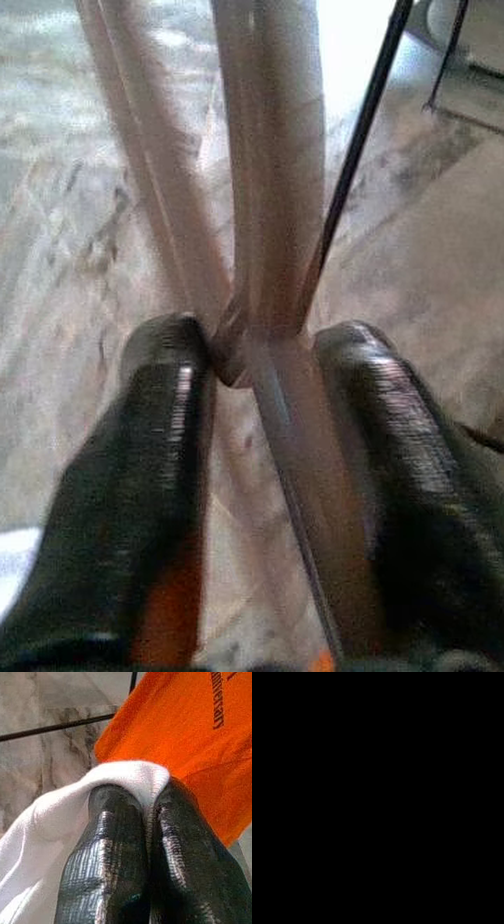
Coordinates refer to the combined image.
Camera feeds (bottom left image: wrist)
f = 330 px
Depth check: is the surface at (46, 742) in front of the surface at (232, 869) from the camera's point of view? No
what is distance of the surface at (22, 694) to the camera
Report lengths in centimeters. 104.0 centimeters
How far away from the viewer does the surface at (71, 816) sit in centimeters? 10.3 centimeters
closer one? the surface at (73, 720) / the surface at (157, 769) The surface at (157, 769)
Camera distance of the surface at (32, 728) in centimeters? 99.2 centimeters
